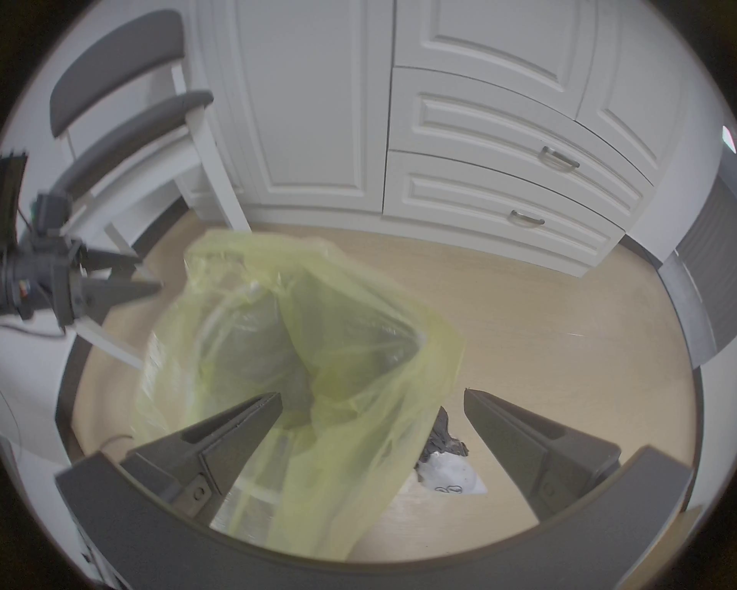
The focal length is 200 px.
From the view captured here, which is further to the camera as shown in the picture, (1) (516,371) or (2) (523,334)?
(2) (523,334)

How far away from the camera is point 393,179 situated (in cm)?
44.9

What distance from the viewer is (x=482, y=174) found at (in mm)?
385

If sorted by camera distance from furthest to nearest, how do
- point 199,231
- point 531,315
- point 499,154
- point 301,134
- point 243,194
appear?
point 199,231 > point 243,194 > point 531,315 > point 301,134 > point 499,154

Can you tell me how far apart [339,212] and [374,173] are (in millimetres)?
171

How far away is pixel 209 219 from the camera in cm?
66.9

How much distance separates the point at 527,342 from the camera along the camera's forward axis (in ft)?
1.342

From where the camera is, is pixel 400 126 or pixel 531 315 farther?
pixel 531 315

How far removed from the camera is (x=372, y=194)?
1.631 feet

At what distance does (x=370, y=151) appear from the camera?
1.314ft

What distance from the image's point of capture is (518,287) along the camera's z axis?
50.7cm

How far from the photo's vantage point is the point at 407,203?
1.634 ft

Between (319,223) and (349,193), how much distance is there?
0.544ft

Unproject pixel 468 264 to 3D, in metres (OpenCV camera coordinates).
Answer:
(0.300, -0.093, 0.552)

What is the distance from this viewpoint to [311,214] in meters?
0.595

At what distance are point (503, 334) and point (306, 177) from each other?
2.146 ft

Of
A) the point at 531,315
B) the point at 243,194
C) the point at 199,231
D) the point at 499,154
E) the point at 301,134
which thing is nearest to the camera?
the point at 499,154

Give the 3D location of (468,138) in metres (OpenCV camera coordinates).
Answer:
(0.214, -0.333, 0.327)

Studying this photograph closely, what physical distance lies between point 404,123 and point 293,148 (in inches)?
10.82

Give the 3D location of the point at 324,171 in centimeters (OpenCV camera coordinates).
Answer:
(-11.5, -32.2, 46.2)

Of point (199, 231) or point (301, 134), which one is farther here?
point (199, 231)

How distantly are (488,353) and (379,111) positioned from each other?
57.4cm

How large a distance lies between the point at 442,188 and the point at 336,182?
27.6cm
